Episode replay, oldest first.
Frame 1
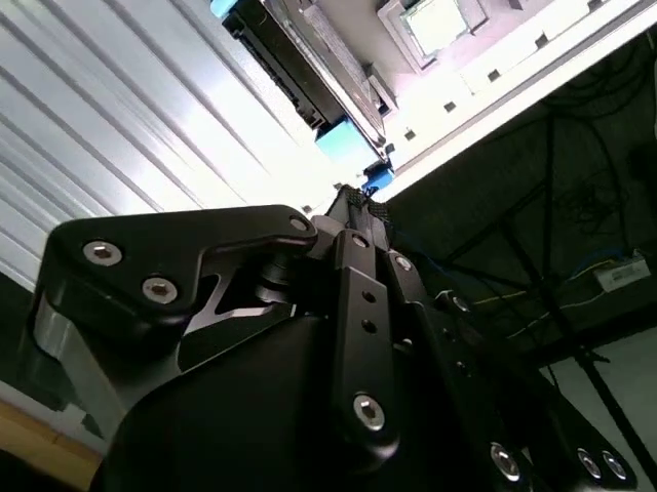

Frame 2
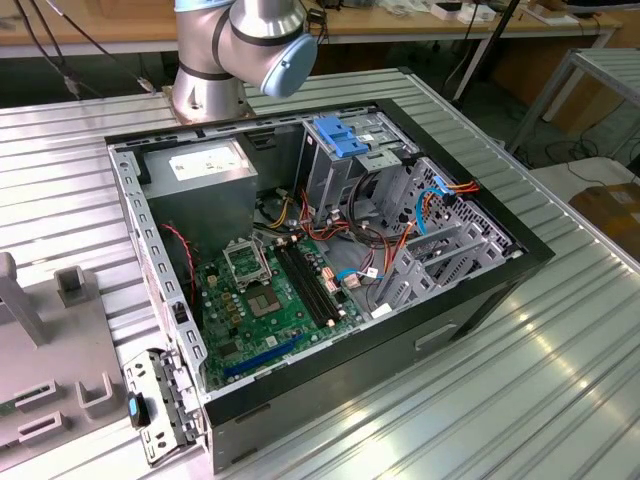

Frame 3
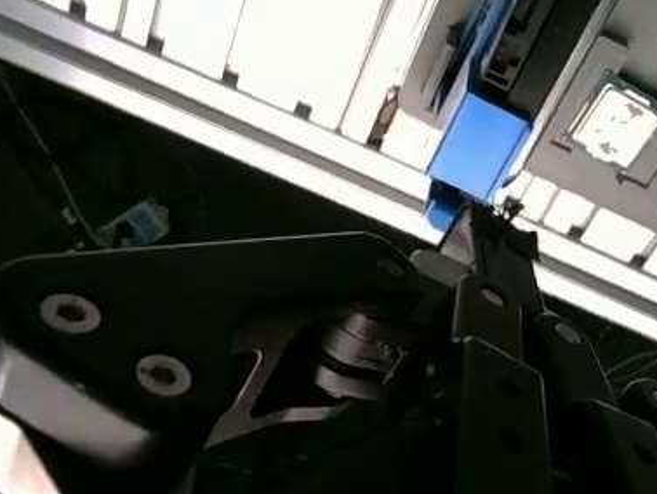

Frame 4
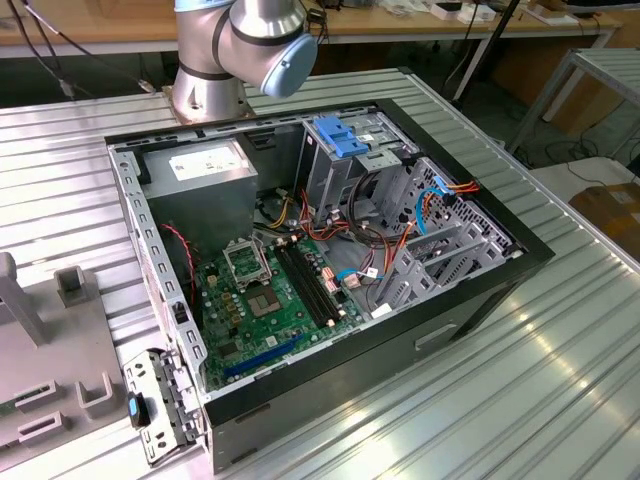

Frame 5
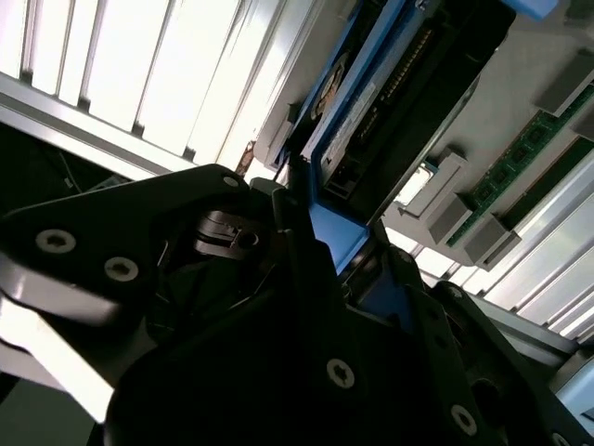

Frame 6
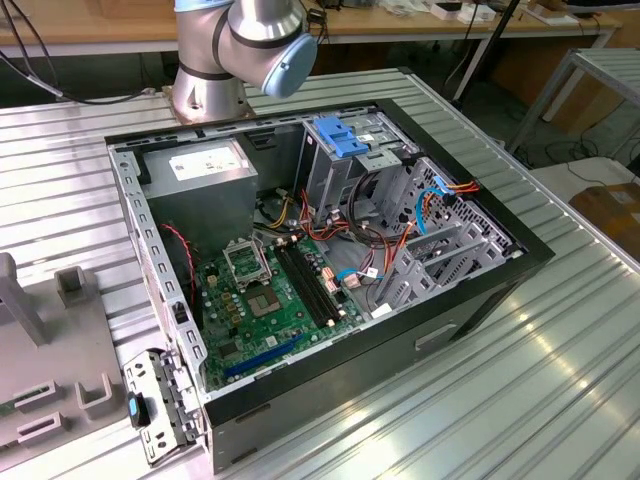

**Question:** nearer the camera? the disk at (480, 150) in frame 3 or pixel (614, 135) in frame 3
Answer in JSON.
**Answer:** {"answer": "disk at (480, 150) in frame 3"}

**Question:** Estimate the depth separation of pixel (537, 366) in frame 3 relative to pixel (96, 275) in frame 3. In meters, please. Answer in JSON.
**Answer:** {"answer_m": 0.03}

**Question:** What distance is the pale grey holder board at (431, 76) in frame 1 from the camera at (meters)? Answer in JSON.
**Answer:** {"answer_m": 0.32}

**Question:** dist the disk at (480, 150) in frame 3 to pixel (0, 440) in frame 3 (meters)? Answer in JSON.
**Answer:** {"answer_m": 0.15}

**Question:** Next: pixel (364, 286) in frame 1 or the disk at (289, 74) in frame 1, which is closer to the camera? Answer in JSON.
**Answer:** {"answer": "pixel (364, 286) in frame 1"}

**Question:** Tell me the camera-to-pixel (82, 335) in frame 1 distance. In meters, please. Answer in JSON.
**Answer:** {"answer_m": 0.07}

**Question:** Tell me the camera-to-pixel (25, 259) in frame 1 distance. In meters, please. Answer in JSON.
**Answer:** {"answer_m": 0.46}

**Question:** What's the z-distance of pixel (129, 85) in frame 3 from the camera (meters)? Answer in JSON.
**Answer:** {"answer_m": 0.37}

